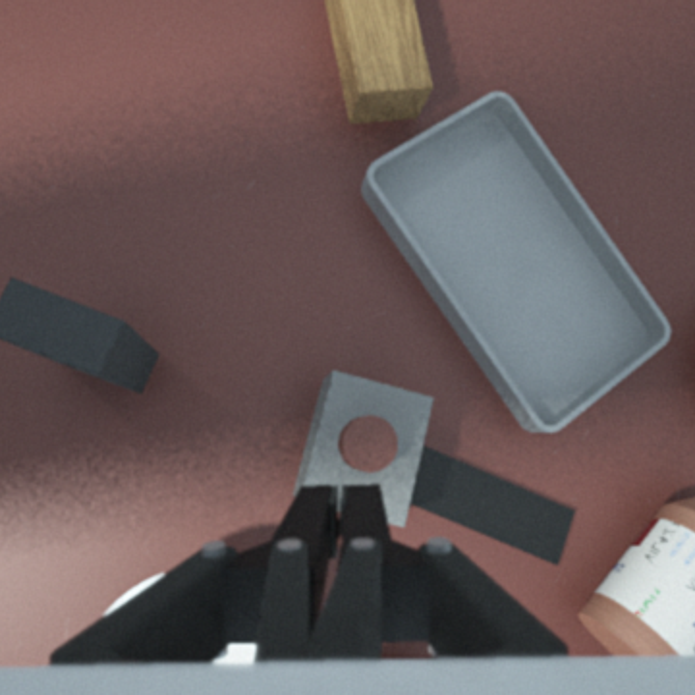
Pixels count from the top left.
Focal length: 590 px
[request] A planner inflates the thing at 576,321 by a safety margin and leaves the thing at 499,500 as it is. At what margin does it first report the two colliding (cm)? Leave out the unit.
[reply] 3.4
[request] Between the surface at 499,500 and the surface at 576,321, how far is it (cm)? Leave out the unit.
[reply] 12.3
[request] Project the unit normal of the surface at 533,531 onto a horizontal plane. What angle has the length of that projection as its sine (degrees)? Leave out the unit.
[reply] 0
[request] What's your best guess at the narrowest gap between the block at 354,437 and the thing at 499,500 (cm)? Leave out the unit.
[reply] 0.7
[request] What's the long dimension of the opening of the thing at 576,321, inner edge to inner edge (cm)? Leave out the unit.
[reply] 18.3
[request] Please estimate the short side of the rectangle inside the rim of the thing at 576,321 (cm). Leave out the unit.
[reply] 10.5
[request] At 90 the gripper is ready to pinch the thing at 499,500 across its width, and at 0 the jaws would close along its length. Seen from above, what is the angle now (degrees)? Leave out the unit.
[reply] 24
